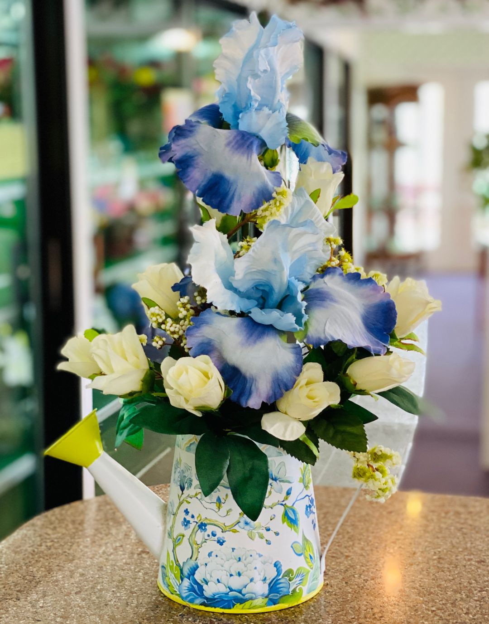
range the light blue iris flower at (279, 303) to the green leaf at (247, 475): 150 mm.
the white watering can at (215, 527) depth estimate: 1154 mm.
real distance the ruffled iris petal at (257, 76) to the watering can spout at (114, 482): 402 mm.
the white rose at (301, 404) distance from the white watering can at (215, 527): 150 mm.
real distance the spot at (210, 480) to the spot at (257, 266): 186 mm.
distance camera to the watering can spout at (114, 482): 1223 mm.
